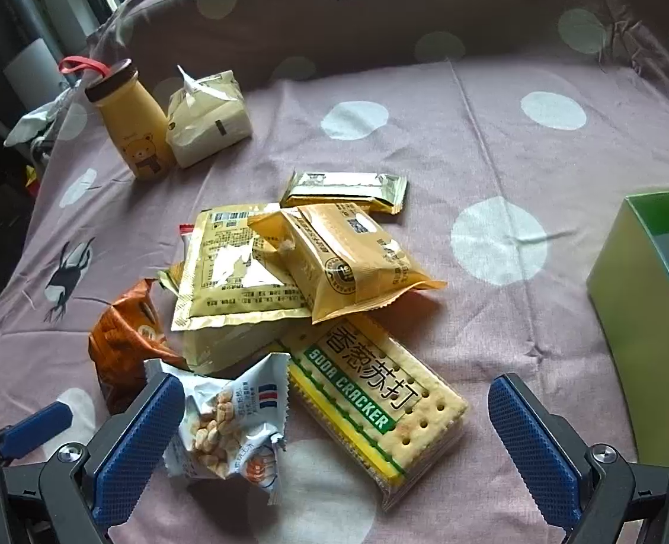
Need depth of the surface at (188, 94) from the camera. [inches] Just the number.
13.6
dist the surface at (623, 293) to the surface at (398, 362), in inches? Just the number.
4.8
Tell me which of the surface at (611, 196) and the surface at (623, 293) sits nearer to the lens.
surface at (623, 293)
How far off is the surface at (567, 205) from whoever took this picture, in inches? Just the number.
8.7
Need depth of the surface at (398, 362) from the camera. [inches] Just the number.
6.9
